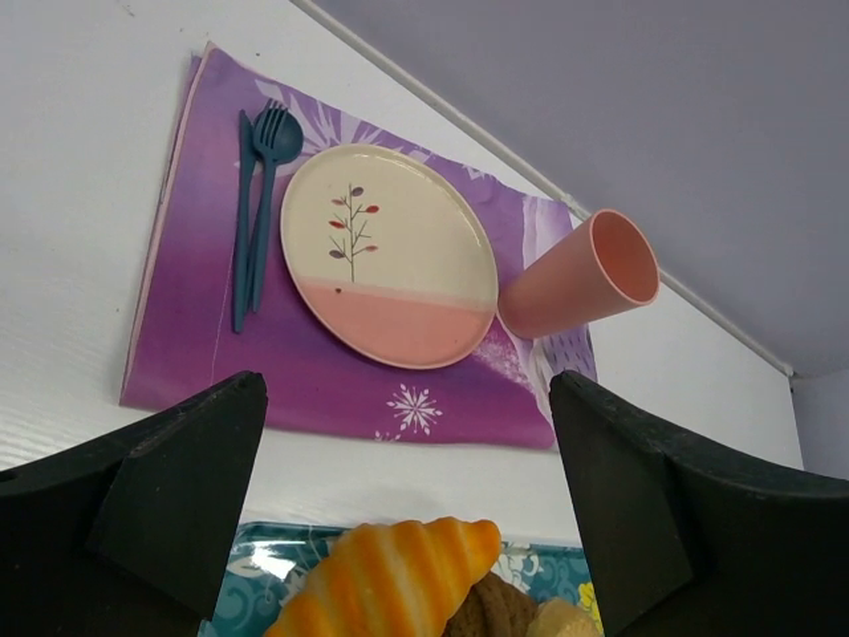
> Moving sideways at a steady speed, the pink cup would exit the picture quickest by heading which way, left or right?
right
> To hold on to the pink cup for as long as possible while panning, which way should the camera go, left or right?
right
